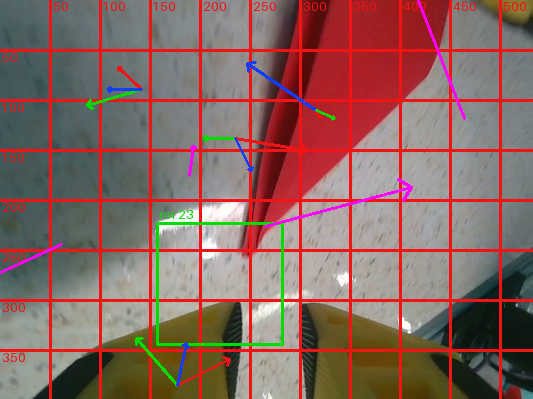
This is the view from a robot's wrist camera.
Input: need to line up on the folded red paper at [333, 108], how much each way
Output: 2.6 cm right and 4.4 cm up
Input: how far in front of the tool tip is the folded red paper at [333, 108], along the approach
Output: 7.6 cm
